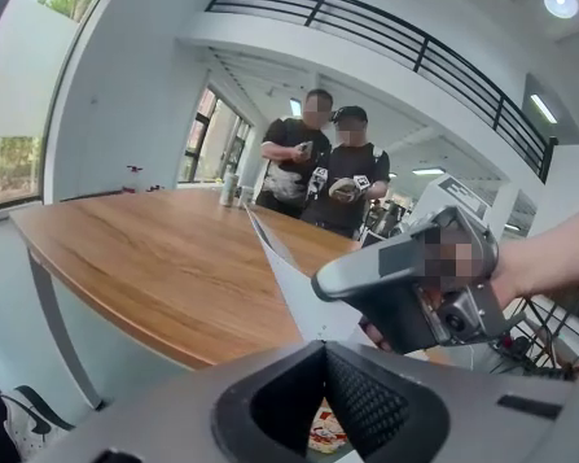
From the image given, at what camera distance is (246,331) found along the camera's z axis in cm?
24.8

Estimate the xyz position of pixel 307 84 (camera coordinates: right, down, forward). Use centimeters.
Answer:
(22.5, -243.9, 285.0)

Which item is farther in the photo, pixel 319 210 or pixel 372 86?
pixel 372 86

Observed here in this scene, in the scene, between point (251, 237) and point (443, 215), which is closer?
point (443, 215)

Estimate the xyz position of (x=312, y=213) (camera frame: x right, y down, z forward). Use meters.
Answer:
(0.159, -0.127, 1.342)

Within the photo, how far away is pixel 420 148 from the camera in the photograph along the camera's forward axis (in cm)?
313.4

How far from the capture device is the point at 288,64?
243.8 centimetres

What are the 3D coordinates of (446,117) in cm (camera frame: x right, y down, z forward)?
(185.9, -146.2, 176.2)

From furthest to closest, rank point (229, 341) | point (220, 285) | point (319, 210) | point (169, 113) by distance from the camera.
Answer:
point (169, 113)
point (319, 210)
point (220, 285)
point (229, 341)

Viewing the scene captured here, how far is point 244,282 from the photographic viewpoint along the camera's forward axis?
1.188 feet

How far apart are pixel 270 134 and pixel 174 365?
4.549ft

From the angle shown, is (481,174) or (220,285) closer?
(220,285)

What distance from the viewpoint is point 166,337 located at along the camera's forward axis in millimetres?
194

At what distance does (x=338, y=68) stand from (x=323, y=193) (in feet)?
5.745

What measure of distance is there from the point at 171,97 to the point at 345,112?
2928 millimetres

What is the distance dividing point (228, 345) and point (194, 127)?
4.750 m

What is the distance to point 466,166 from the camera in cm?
268.3

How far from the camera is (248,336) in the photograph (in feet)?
0.783

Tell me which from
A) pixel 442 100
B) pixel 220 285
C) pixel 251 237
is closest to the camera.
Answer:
pixel 220 285

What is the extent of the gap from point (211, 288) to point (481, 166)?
13.722ft

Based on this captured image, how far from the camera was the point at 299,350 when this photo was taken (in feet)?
0.281

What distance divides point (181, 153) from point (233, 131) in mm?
2145

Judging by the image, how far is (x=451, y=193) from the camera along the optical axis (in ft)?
0.449
